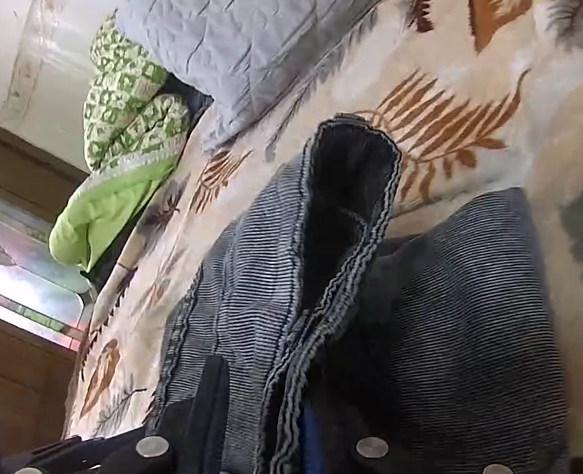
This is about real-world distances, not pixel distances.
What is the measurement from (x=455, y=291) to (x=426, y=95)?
0.199 m

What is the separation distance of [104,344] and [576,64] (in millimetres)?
740

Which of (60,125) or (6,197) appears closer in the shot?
(6,197)

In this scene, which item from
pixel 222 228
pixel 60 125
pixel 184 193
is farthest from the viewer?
pixel 60 125

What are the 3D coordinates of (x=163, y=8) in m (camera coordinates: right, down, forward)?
(-0.195, -0.366, 0.567)

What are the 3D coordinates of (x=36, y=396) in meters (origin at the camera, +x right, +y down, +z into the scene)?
(-0.708, 0.444, 0.946)

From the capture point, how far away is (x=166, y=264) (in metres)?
0.587

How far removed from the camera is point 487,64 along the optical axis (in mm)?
258

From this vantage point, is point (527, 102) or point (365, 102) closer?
point (527, 102)

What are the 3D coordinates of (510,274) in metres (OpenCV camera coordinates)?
(0.088, 0.014, 0.150)

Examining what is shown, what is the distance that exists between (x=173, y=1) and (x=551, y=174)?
1.947 feet

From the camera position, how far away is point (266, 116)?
564 mm

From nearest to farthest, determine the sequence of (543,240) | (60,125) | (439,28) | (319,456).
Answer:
(319,456) < (543,240) < (439,28) < (60,125)

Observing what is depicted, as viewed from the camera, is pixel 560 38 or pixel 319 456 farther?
pixel 560 38

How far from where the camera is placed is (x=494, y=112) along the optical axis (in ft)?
0.771

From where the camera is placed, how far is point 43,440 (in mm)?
905

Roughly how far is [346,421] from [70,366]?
1215 mm

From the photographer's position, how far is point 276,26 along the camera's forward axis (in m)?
0.469

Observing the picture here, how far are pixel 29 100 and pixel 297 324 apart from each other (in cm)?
146.7

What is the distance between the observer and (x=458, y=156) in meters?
0.244

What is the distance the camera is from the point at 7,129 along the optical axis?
116.0 centimetres

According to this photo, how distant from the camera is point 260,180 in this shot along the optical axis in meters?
0.470

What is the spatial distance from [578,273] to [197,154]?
0.666 m
